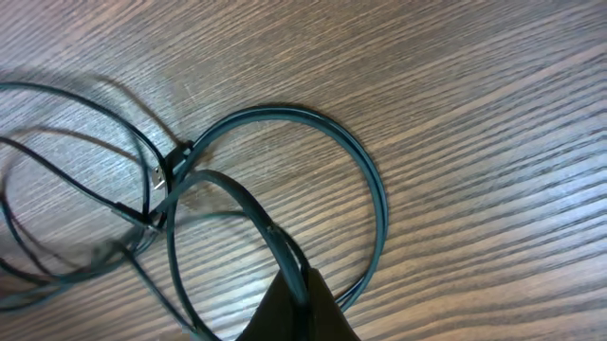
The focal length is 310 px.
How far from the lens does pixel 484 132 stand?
0.155 meters

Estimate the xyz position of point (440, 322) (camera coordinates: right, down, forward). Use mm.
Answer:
(86, 94, 188)

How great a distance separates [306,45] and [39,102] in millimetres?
165

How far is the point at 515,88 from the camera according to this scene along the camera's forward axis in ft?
0.487

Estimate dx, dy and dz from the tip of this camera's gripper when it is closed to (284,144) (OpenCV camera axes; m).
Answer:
(-0.009, -0.049, 0.076)

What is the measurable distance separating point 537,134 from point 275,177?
13.7cm

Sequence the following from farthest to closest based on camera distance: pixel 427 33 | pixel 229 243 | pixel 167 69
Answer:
pixel 229 243 → pixel 167 69 → pixel 427 33

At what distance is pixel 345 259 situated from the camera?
0.605ft

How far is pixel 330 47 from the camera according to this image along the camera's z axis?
155mm

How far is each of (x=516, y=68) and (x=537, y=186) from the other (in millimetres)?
62

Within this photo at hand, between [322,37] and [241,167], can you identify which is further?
[241,167]

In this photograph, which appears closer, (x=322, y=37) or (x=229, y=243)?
(x=322, y=37)

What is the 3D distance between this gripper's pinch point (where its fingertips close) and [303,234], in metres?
0.089

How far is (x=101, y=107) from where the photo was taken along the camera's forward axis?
0.545ft

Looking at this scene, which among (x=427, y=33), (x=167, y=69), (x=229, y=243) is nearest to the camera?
(x=427, y=33)

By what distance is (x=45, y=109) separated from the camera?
18.5 centimetres

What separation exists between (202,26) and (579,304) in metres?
0.258

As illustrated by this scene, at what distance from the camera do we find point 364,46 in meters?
0.152

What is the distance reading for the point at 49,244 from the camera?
8.33 inches

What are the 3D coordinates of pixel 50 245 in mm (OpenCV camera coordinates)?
(-174, 53, 212)

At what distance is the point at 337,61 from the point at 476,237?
12.3 centimetres

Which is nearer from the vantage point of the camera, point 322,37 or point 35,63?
point 322,37

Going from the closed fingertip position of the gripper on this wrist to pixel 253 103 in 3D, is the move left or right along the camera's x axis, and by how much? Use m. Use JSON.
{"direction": "left", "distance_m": 0.025}

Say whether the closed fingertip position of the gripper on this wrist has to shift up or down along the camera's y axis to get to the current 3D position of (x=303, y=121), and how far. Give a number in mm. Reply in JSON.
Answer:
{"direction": "up", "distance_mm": 61}

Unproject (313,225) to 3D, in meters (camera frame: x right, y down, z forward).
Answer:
(0.008, 0.033, 0.182)

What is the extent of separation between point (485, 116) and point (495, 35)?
38 millimetres

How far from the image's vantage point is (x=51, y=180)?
0.197 metres
